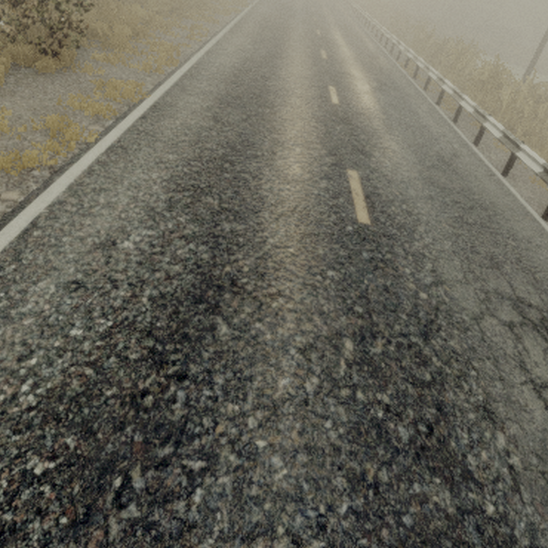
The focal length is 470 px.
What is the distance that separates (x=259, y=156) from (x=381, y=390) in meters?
4.44

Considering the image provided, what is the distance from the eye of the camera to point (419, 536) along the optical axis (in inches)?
118

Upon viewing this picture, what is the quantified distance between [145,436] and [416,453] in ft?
6.02

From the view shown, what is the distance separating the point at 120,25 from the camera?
11380 mm

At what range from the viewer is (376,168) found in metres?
7.94

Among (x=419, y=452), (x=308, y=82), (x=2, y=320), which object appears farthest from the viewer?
(x=308, y=82)

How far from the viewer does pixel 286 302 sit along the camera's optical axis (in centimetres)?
448

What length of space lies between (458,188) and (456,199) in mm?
576

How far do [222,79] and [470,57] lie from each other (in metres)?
13.0

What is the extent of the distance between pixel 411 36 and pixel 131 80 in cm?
2683

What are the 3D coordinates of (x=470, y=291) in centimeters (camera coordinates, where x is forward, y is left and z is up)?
(540, -228, -17)

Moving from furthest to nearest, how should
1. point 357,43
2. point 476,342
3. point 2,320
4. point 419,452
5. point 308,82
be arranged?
1. point 357,43
2. point 308,82
3. point 476,342
4. point 2,320
5. point 419,452

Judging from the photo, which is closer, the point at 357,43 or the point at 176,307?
the point at 176,307

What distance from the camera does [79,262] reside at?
14.4 ft

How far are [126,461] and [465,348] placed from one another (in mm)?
3102

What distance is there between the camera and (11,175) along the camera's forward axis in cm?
565

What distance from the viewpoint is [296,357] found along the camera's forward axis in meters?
3.95

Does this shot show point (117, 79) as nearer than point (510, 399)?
No

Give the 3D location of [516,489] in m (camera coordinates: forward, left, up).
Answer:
(3.42, -1.70, -1.47)

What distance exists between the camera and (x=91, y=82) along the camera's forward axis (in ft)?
29.0

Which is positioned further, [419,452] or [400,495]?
[419,452]

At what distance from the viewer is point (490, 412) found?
12.9 ft
